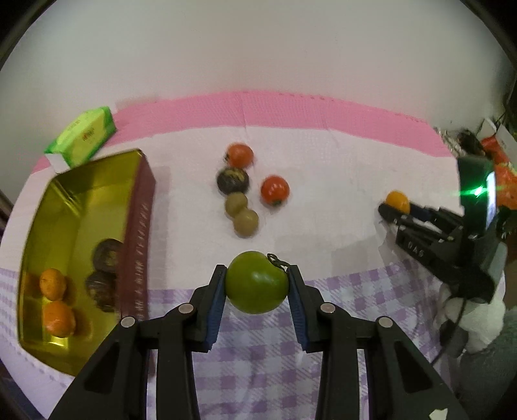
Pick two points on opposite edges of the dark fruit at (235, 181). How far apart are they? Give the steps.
Physical span ≈ 3.5 cm
Edges: (216, 181), (248, 181)
Span in the image = 248 - 216 = 32 px
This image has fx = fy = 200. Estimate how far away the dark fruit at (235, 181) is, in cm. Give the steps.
Depth = focal length × physical span / span in the image = 200 × 3.5 / 32 = 21.9 cm
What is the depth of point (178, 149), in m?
0.260
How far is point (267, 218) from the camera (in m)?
0.208
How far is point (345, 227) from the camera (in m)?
0.208
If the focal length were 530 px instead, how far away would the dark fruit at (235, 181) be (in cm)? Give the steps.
Depth = focal length × physical span / span in the image = 530 × 3.5 / 32 = 58.0 cm
